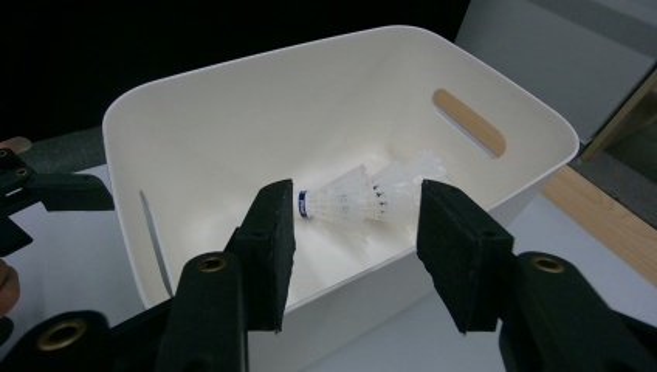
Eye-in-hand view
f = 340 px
Input: How wide is the white shuttlecock at column 337, row 203 from the gripper's point of view?
Options: 1.1 cm | 2.0 cm | 3.9 cm
Output: 3.9 cm
Input: Find the distance between the white shuttlecock at column 337, row 203 and the camera.
Options: 21.9 cm | 30.9 cm
Output: 30.9 cm
Input: Range to the white plastic bin at column 299, row 112?
Options: 30.2 cm | 17.1 cm
Output: 30.2 cm
Input: The white shuttlecock at column 337, row 203 — how long is it?
Options: 5.0 cm | 6.9 cm
Output: 6.9 cm
